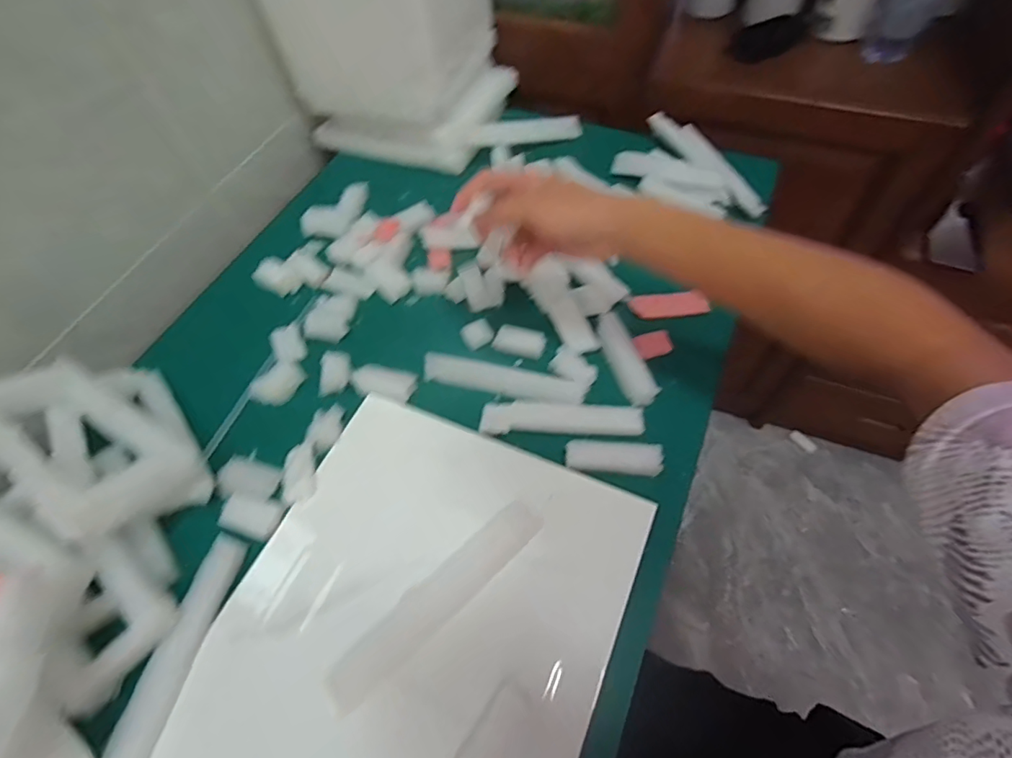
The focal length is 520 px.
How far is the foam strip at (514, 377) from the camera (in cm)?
52.6
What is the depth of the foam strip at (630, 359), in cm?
53.5
